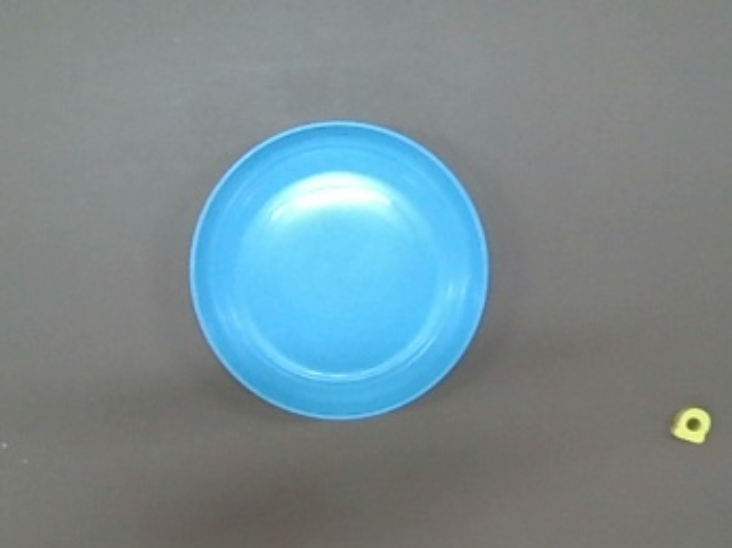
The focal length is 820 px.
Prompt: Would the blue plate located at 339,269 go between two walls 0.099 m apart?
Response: No.

